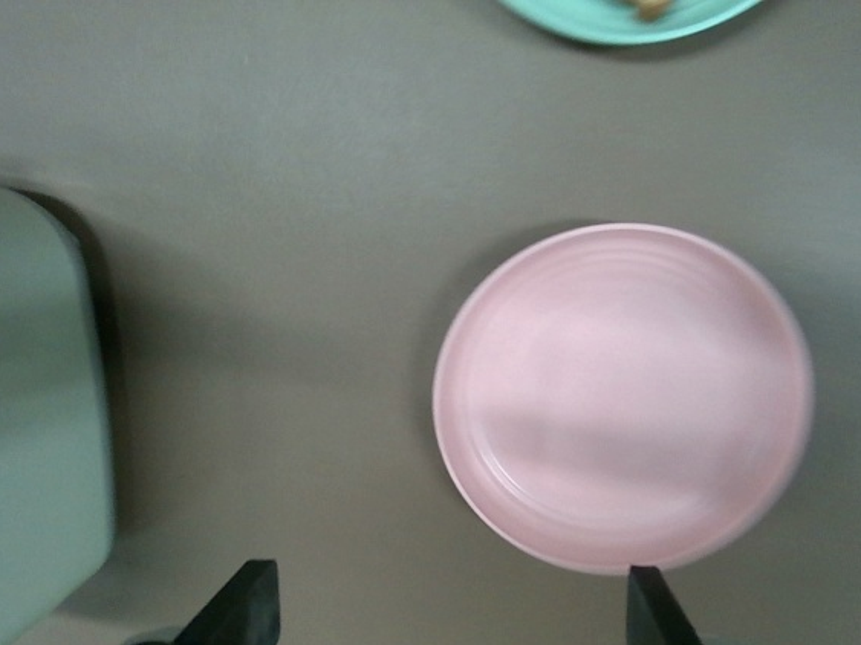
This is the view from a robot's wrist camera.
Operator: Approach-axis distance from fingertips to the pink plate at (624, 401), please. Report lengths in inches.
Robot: 7.0 inches more.
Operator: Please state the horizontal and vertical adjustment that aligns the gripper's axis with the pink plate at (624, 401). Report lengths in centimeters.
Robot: You'd move 8.6 centimeters to the right and 3.1 centimeters up.
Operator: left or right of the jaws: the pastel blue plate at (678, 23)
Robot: The answer is right.
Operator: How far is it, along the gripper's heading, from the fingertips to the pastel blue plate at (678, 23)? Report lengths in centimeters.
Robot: It's 13.0 centimeters.
